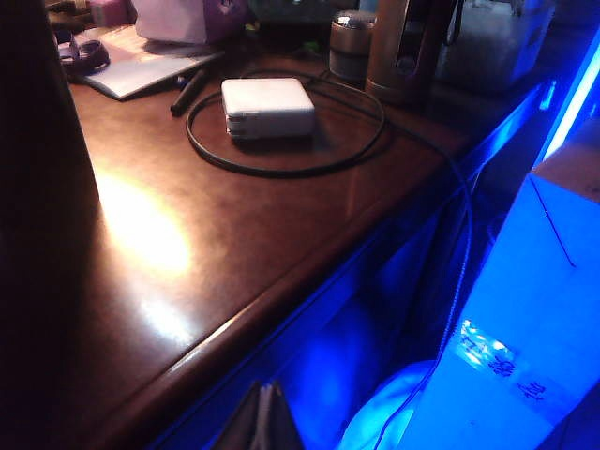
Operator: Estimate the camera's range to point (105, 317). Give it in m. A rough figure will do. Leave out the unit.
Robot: 0.22
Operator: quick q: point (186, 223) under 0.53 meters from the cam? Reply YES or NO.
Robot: YES.
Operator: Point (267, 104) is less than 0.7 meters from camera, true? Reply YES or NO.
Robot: YES.
